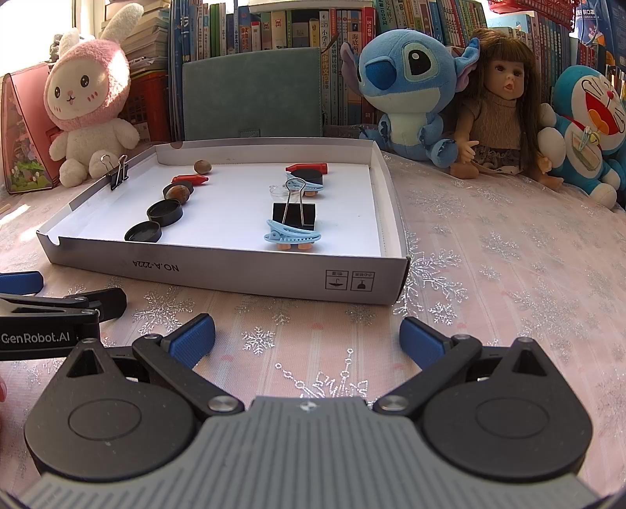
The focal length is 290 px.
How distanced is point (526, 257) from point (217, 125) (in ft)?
1.40

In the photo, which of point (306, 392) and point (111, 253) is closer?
point (306, 392)

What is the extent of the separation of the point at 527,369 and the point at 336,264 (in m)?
0.10

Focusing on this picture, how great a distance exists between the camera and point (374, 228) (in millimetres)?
229

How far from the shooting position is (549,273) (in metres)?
0.18

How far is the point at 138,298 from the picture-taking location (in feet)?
0.55

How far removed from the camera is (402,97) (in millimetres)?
314

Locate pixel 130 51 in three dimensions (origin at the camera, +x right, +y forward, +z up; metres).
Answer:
(-0.306, 0.344, 0.338)

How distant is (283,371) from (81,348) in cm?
9.3

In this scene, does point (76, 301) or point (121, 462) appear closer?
point (121, 462)

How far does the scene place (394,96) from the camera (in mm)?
318

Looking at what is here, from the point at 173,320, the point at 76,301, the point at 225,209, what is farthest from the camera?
the point at 225,209

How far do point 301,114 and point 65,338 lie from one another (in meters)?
0.39

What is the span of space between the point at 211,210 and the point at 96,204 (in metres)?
0.14

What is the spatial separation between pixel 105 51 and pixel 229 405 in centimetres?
48.2

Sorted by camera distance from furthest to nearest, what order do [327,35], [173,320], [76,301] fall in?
1. [327,35]
2. [173,320]
3. [76,301]

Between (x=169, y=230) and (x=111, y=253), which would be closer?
(x=111, y=253)

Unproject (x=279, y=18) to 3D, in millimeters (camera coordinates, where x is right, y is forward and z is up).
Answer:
(-49, 372, 383)

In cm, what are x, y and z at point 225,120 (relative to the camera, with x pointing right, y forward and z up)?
(-12.5, 39.3, 19.1)

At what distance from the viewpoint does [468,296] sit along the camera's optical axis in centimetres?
17.2

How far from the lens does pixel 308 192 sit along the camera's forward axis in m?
0.27

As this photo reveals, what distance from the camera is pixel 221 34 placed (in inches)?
15.07

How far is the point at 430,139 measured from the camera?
1.095ft
